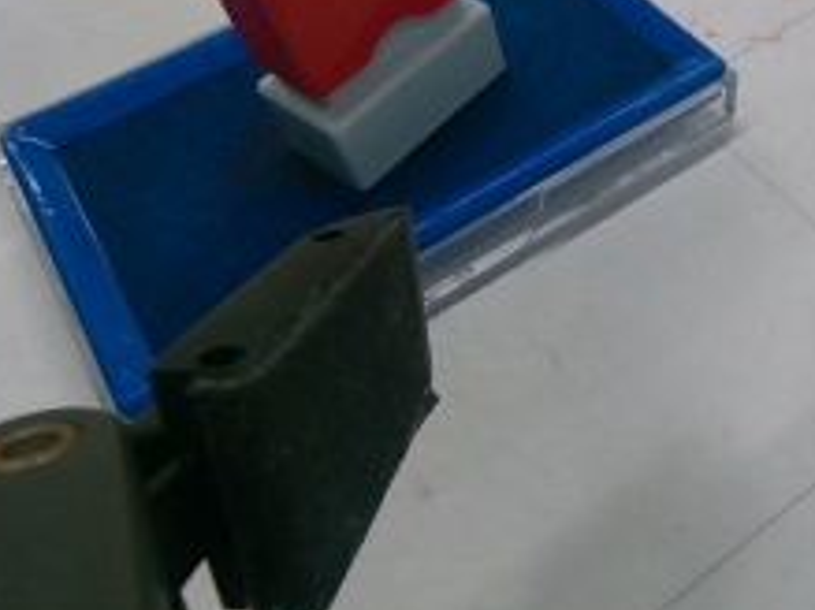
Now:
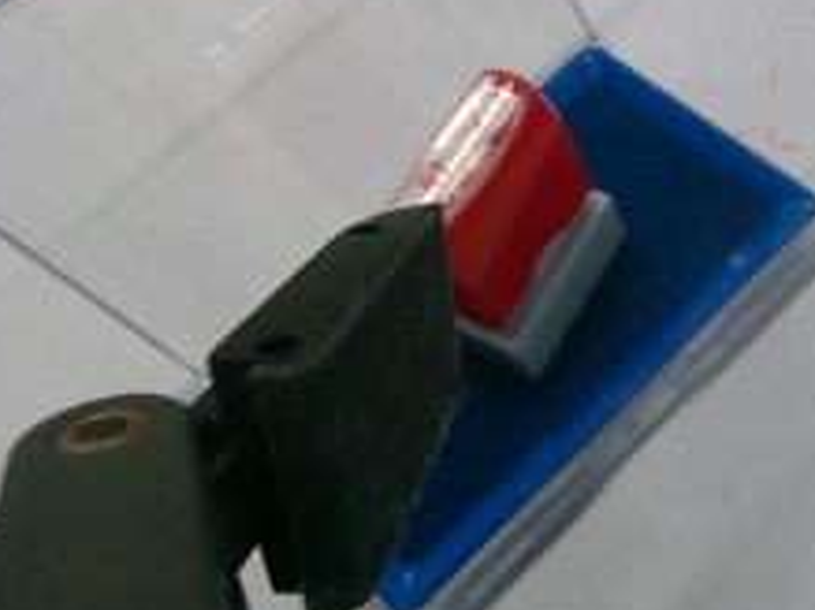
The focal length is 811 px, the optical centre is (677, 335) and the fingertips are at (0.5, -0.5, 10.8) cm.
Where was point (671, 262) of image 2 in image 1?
[549, 100]
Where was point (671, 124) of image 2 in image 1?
out of view
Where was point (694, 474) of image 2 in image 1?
[523, 328]
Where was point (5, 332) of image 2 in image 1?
out of view
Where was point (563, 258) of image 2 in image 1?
[419, 52]
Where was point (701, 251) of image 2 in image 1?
[584, 93]
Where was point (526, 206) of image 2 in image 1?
out of view
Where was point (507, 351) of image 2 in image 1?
[330, 133]
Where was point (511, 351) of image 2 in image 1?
[334, 134]
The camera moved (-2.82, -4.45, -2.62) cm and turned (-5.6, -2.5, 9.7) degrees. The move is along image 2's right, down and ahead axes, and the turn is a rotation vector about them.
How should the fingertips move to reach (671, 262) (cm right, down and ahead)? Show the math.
Match in image 1: (549, 100)
Lens distortion: small
With the camera's turn undone = (549, 100) rotated by (5.6, 2.5, -9.7) degrees = (536, 37)
Disparity in y = 37 − 262 = -225 px
Pixels from centre = 37 − 335 = -298 px
Depth = (focal length × move down − pixels from centre × move ahead) / disparity = (811 × (-4.45) − (-298) × (-2.62)) / (-225) = (-3608.95 − 780.76) / (-225) = -4389.71 / (-225) = 19.5 cm
Right of the camera = (x − centre x) × depth / focal length = (671 − 677) × 19.5 / 811 = -0.1 cm
Down from the camera = (y − centre y) × depth / focal length = (262 − 335) × 19.5 / 811 = -1.8 cm
Offset = (right, down, depth) − fingertips = (-0.1, -1.8, 19.5) − (0.5, -0.5, 10.8) = (-0.6, -1.3, 8.7) cm
If I closed now, would that point be between the fingertips? no
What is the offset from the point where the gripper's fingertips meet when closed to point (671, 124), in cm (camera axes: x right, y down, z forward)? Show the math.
Match in image 1: out of view, so can't triangulate
Depth by eye ≈ 21.0 cm
Right of the camera = (x − centre x) × depth / focal length = (671 − 677) × 21.0 / 811 = -0.2 cm
Down from the camera = (y − centre y) × depth / focal length = (124 − 335) × 21.0 / 811 = -5.5 cm
Offset = (right, down, depth) − fingertips = (-0.2, -5.5, 21.0) − (0.5, -0.5, 10.8) = (-0.7, -5.0, 10.2) cm
If I closed now, would that point be between the fingertips? no
